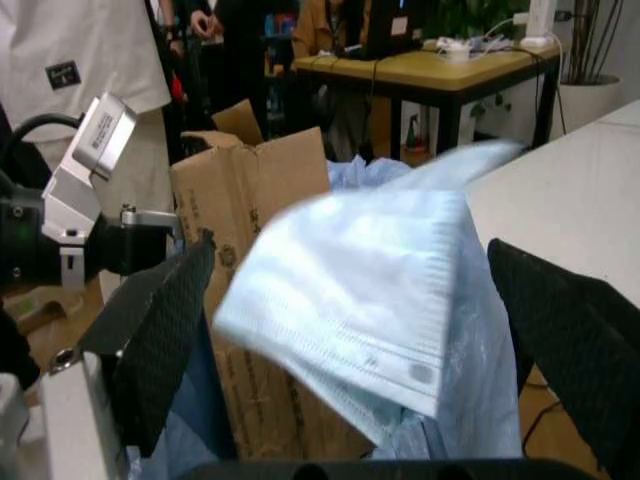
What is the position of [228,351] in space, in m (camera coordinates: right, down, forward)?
(-0.063, 0.057, 0.225)

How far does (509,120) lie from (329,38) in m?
1.61

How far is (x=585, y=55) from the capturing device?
2011 millimetres

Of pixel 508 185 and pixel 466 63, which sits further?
pixel 466 63

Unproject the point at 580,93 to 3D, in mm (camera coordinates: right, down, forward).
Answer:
(1490, -637, 1836)

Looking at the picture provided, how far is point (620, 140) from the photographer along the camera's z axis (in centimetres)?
46.1

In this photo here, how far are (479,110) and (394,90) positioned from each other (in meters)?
1.70

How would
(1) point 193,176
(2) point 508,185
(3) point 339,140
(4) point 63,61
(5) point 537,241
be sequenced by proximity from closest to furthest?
(1) point 193,176, (5) point 537,241, (2) point 508,185, (4) point 63,61, (3) point 339,140

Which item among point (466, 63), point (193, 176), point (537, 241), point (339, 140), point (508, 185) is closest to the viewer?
point (193, 176)

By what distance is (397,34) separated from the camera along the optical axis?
1.49 meters

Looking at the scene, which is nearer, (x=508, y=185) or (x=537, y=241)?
(x=537, y=241)

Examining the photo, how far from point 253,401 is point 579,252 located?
289mm

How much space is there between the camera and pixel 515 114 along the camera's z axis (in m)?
2.54

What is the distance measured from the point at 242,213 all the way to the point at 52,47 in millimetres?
456

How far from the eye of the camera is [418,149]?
286.3 cm

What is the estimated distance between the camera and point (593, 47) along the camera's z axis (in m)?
2.02

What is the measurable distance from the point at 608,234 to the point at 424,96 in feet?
2.96

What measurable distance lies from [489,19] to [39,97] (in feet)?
7.95

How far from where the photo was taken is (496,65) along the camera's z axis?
111.3 cm

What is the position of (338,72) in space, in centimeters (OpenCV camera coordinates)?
(8.9, -57.7, 146.5)

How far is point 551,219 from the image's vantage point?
32.6 centimetres

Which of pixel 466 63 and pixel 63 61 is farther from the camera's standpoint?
pixel 466 63

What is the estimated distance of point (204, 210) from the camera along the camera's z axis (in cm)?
22.4
